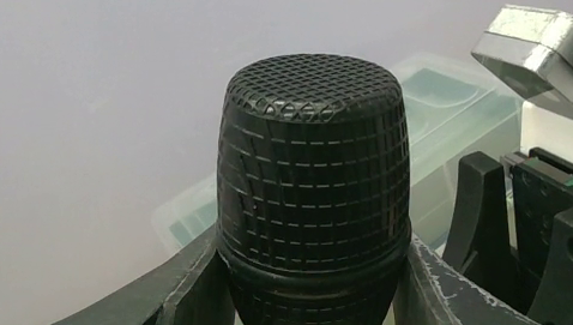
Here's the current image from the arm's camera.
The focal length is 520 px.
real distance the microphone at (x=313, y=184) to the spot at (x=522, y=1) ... 765 mm
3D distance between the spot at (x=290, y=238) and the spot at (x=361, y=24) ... 610 mm
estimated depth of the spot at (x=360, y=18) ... 662 mm
